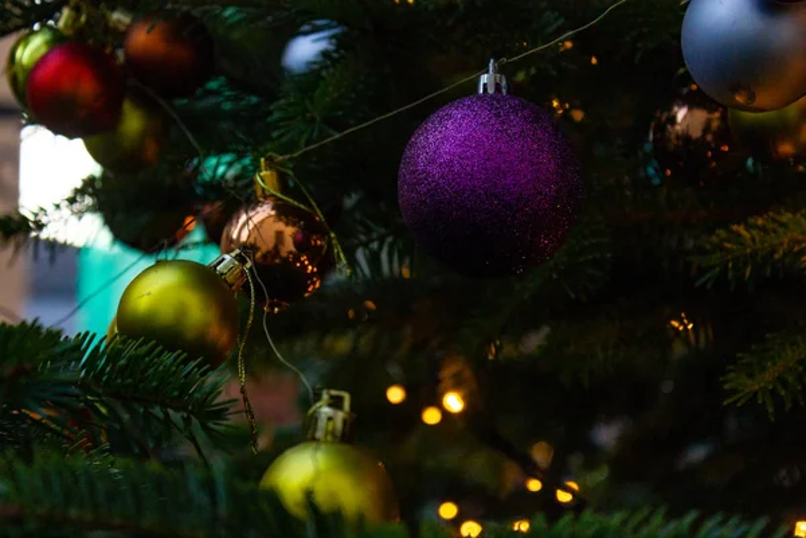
From where this photo was taken, how far away is the ornament hook at (x=331, y=417)? Give it in centimeters. No need to be exact. Answer: The depth is 67 cm.
how far is it the ornament hook at (x=331, y=417) to the purple glitter ornament at (x=489, y=186)
Give it in centimeters. No need to be exact. Answer: Straight line: 14 cm.
I want the depth gap: how far behind the purple glitter ornament at (x=489, y=186) is the red bauble at (x=75, y=90)? Give it in centimeters. No need to be exact. Answer: Estimated 21 cm.
How far off is the olive green bauble at (x=333, y=482) from whoever took this picture? Give it in centimeters. No need to be exact. Answer: That's 63 cm.
does point (x=308, y=240) sit closer to the lens than point (x=756, y=457) does Answer: Yes.
What's the z-distance of point (x=251, y=101) from the camera? Give it in centimeters. No need to be exact. Answer: About 96 cm.
